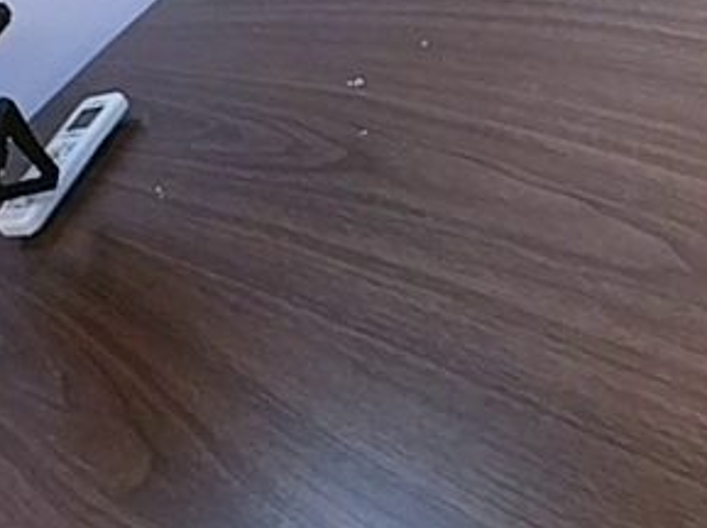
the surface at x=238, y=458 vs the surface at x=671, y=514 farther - the surface at x=238, y=458
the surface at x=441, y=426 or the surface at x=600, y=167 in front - the surface at x=441, y=426
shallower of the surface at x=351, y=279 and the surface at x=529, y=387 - the surface at x=529, y=387
